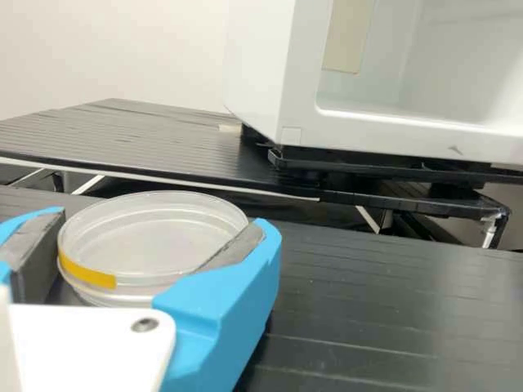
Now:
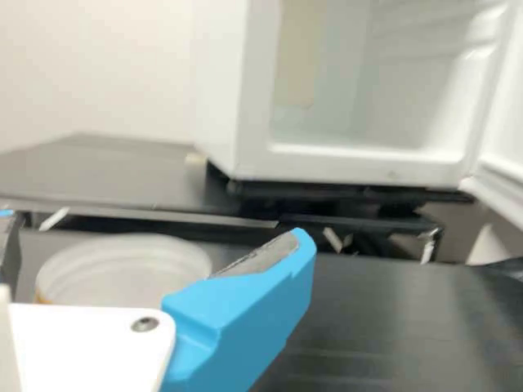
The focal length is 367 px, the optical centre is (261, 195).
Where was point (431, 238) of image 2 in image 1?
[494, 222]
